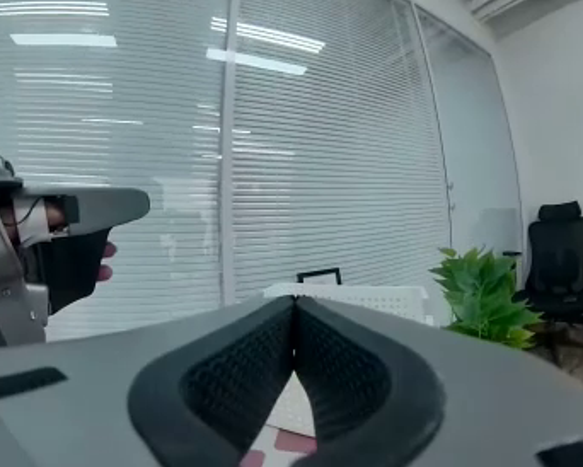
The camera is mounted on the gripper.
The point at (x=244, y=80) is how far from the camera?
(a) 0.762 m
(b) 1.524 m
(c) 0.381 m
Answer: a
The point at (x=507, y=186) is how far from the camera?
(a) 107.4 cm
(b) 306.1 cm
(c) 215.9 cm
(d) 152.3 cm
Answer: d
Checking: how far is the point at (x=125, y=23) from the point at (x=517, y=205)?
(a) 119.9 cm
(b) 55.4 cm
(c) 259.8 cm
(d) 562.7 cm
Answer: c
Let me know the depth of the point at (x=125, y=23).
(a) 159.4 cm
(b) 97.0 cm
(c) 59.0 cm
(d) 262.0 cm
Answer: c
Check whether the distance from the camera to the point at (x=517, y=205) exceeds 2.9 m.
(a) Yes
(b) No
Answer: b
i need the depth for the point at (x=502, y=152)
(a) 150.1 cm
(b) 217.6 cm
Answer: a
